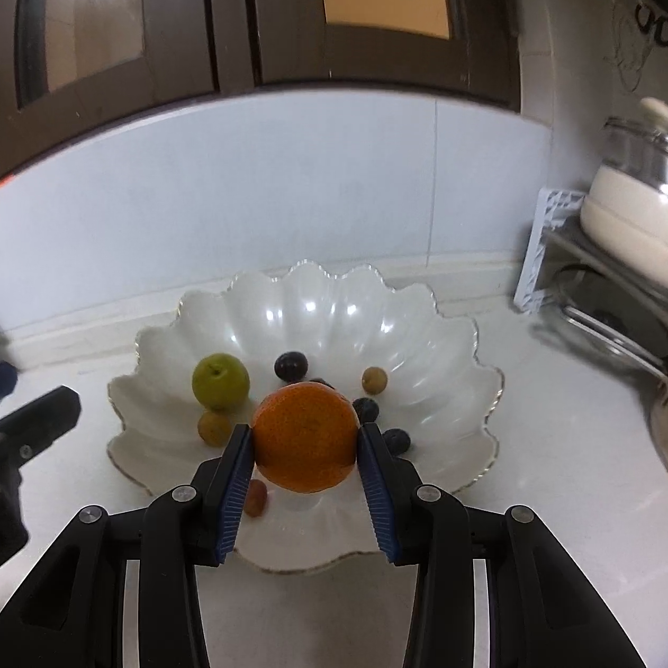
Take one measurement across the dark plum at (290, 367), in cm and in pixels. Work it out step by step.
Real size: about 3.0 cm
Edges: (274, 370), (308, 364)
Size in pixels = sqrt((308 - 274)^2 + (370 - 364)^2) = 35 px
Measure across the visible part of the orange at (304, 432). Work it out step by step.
Real size: about 4.3 cm
Edges: (298, 492), (310, 381)
Size in pixels = sqrt((310 - 298)^2 + (492 - 381)^2) = 112 px
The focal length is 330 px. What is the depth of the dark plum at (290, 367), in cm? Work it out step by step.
Depth = focal length * real size / size in pixels = 330 * 3.0 / 35 = 28.3 cm
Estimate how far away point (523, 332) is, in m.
0.336
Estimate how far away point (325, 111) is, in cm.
24.9
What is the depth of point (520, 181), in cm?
30.7
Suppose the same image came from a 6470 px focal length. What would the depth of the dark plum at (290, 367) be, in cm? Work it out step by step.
Depth = focal length * real size / size in pixels = 6470 * 3.0 / 35 = 554.6 cm
